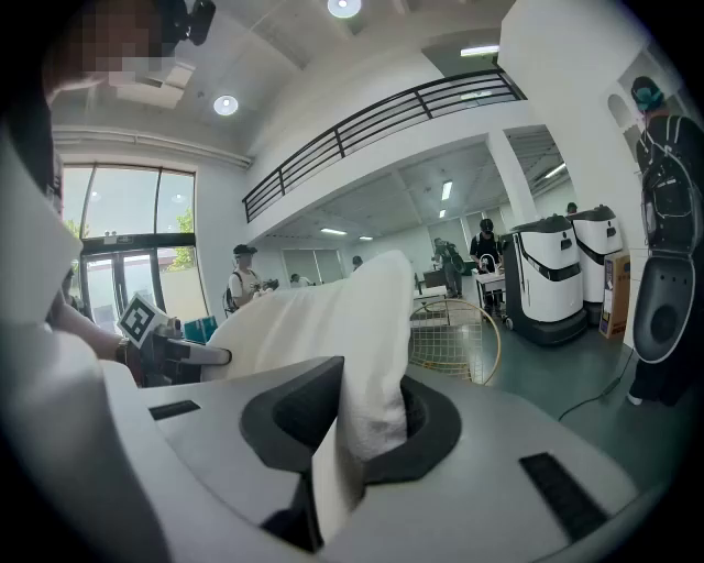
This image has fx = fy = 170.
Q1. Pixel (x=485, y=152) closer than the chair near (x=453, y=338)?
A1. No.

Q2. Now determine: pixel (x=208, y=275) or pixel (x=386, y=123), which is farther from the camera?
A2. Pixel (x=208, y=275).

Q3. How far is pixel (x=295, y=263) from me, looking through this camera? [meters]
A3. Approximately 5.50 metres.

